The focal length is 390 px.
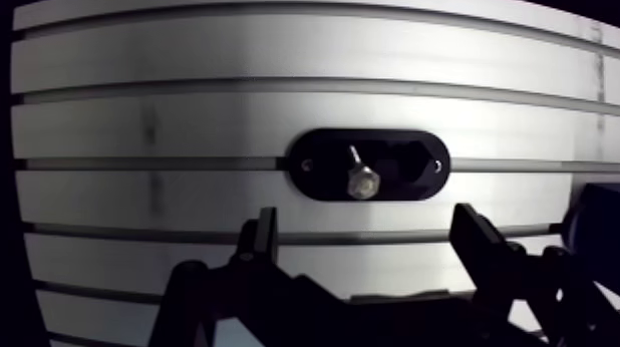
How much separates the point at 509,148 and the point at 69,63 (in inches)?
12.45

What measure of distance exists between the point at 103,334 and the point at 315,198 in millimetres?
203

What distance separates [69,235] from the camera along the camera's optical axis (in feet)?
0.80

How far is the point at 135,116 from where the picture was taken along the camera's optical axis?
0.763ft

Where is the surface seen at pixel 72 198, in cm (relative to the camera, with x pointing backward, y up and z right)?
(-23.8, -1.8, -17.0)

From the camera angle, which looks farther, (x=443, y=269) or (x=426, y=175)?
(x=443, y=269)

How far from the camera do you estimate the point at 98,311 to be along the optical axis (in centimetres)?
25.3

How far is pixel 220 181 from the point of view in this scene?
24.2 centimetres

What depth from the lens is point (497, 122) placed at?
0.25m

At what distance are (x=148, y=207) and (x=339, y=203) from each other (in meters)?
0.13

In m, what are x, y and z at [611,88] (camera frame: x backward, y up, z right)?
(-0.246, 0.072, 0.256)

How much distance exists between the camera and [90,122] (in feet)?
0.76

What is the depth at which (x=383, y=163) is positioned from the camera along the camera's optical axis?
234mm

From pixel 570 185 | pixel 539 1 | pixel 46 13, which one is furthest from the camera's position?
pixel 570 185

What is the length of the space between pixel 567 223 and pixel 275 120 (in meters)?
0.24

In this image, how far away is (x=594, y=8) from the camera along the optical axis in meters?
0.24

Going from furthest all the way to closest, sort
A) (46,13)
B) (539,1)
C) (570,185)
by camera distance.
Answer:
(570,185), (539,1), (46,13)

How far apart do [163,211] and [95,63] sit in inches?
4.42

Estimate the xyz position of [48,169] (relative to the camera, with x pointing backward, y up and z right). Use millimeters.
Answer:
(-235, 3, -191)

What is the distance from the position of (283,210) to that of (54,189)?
0.17 metres

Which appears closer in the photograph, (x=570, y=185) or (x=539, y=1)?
(x=539, y=1)

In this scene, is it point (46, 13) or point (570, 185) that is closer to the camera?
point (46, 13)

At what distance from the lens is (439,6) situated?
0.758ft
